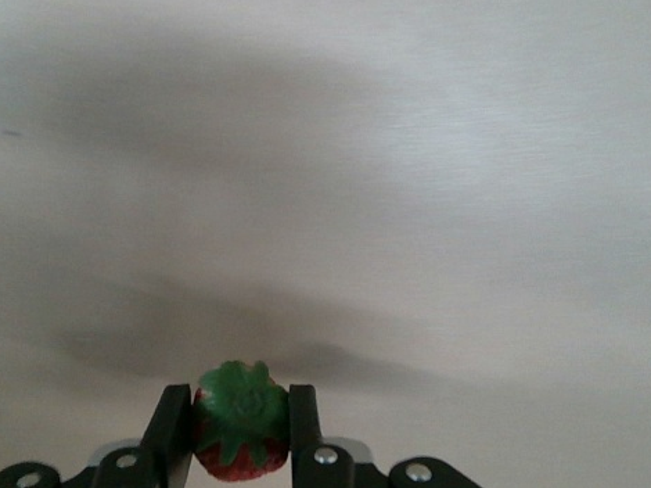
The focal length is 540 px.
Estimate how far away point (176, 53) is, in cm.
17.5
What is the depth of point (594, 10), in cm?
16.6
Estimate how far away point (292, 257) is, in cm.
18.9
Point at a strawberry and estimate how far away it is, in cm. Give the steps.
Pixel: (241, 409)
Edges: (241, 362), (241, 480)
Size in pixels = 480 - 362 = 118 px
Actual size: about 3.2 cm
Distance = focal length * actual size / size in pixels = 540 * 3.2 / 118 = 14.6 cm
